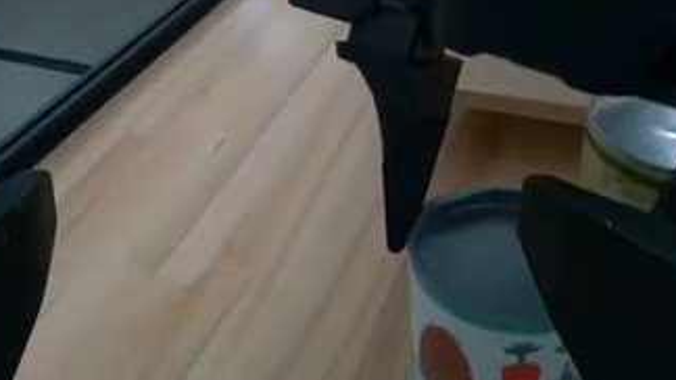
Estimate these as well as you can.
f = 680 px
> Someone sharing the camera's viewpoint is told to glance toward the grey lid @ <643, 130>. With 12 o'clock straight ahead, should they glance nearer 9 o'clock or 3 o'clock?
3 o'clock
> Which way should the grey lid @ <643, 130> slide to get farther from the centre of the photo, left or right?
right
